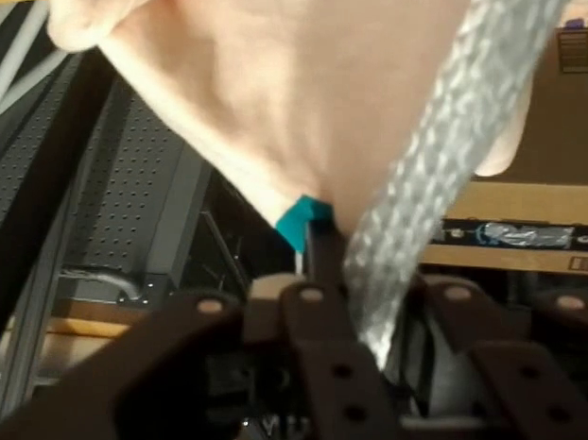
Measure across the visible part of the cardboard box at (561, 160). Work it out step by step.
True span ≈ 32.4 cm
Endpoints: (554, 271), (570, 31)
Span in the image = √((570 − 554)² + (271 − 31)²) = 241 px
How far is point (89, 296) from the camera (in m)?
1.133
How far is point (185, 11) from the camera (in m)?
0.184
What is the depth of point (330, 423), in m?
0.086
